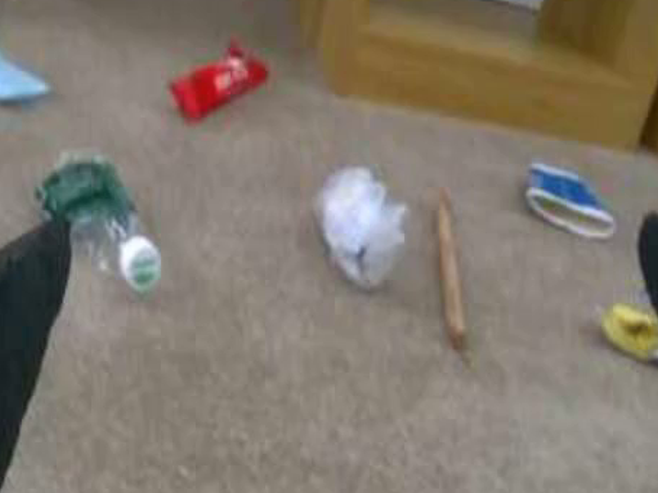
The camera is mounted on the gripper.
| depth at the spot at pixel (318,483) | 488 mm |
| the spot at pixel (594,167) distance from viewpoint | 1170 mm |
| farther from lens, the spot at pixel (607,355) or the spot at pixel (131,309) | The spot at pixel (607,355) |
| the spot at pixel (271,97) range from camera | 1021 mm |
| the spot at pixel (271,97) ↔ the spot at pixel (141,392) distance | 573 mm |
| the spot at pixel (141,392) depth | 506 mm |
